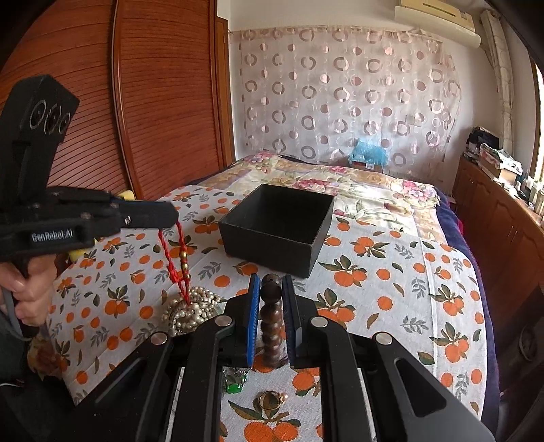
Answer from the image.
Input: Where along the depth axis is the spot at pixel (x=256, y=112), counting from the camera in feet? Number only.
Output: 6.6
Input: Along the viewing direction, how far away is the spot at pixel (x=212, y=177) in feet? Number only.
Output: 3.8
Input: How far is the spot at pixel (x=287, y=162) from where the picture was taken in feet? Number only.
Output: 4.7
Input: I want to know how far the spot at pixel (x=439, y=163) is from the camera. Use feet. Number only.
Output: 4.8
Input: The spot at pixel (x=244, y=315) or the spot at pixel (x=179, y=196): which one is nearer the camera?
Output: spot at pixel (x=244, y=315)
Input: What's the z-distance of the spot at pixel (x=411, y=164) from the camera in feet? Number only.
Output: 5.3
Input: Determine the distance from the spot at pixel (x=411, y=164) to the spot at pixel (x=244, y=315). Use feet. Number only.
Output: 7.0
